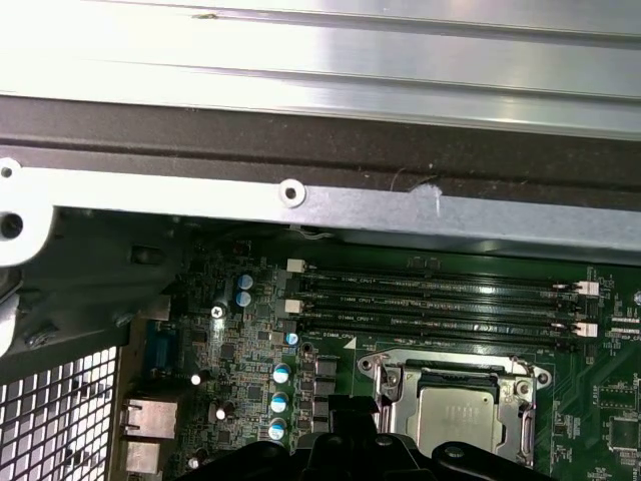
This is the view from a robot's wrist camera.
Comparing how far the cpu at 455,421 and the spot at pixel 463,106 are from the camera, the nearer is the cpu at 455,421.
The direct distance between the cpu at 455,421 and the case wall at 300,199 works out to 18.1cm.
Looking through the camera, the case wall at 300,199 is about 6.8cm away.
